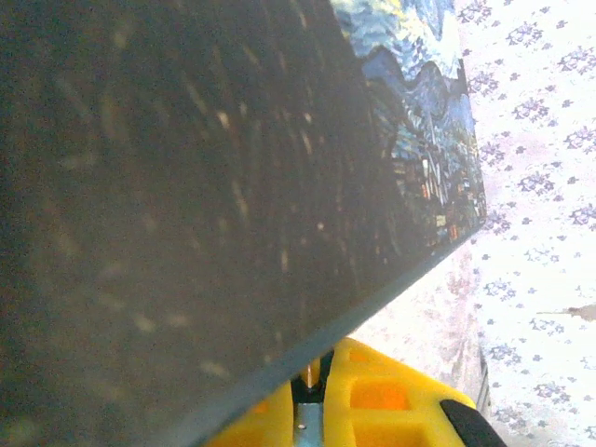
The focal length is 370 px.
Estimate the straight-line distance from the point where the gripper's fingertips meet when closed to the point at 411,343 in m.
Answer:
0.25

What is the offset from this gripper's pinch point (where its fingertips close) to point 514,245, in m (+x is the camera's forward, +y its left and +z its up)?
(0.514, -0.353, -0.001)

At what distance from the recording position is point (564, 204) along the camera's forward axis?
1.847 feet

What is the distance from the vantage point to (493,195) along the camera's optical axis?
61.5 cm

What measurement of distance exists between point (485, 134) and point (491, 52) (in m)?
0.13

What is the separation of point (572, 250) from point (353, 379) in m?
0.64

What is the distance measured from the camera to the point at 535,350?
60.8cm

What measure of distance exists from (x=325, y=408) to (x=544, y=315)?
2.210ft

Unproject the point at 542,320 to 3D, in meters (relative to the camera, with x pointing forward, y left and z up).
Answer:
(0.597, -0.396, -0.160)

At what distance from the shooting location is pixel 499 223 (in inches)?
24.21

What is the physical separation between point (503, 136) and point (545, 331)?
330 mm

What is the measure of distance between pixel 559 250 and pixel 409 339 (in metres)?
0.42

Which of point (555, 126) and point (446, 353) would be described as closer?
point (446, 353)

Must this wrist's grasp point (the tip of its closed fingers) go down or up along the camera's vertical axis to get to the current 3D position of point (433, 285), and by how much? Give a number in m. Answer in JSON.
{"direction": "down", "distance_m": 0.029}

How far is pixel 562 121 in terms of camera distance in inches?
21.73

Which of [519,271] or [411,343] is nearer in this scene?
[411,343]

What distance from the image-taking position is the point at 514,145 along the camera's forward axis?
23.23 inches

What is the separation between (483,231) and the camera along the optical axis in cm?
63.0

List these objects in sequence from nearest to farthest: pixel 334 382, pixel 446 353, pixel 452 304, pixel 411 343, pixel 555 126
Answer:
pixel 334 382 < pixel 411 343 < pixel 446 353 < pixel 452 304 < pixel 555 126

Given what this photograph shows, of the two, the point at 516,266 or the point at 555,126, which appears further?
the point at 516,266

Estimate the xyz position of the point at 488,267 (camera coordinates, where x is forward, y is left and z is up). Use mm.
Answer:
(632, -323, -76)

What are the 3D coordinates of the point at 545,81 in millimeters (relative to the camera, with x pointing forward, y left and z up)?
(557, -374, 220)

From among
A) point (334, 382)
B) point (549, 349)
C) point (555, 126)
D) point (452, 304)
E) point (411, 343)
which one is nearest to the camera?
point (334, 382)

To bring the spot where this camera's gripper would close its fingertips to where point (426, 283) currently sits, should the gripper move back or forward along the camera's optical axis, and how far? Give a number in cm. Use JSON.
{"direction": "forward", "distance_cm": 26.7}

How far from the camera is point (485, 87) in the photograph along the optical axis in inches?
23.67

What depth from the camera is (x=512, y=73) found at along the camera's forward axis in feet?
1.90
